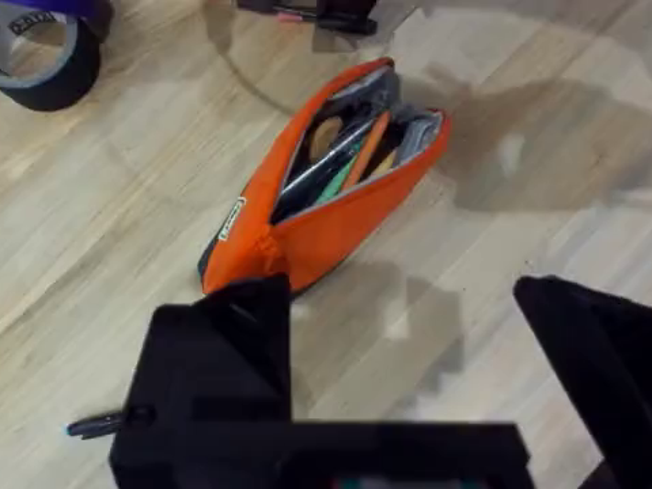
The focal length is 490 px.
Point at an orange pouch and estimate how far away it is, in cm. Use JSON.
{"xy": [269, 242], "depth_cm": 32.6}
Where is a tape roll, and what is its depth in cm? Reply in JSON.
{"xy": [48, 90], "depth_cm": 40.6}
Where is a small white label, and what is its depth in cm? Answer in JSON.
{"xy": [242, 201], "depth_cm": 36.8}
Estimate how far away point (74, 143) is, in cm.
43.6
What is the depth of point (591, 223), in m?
0.424
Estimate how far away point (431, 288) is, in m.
0.419
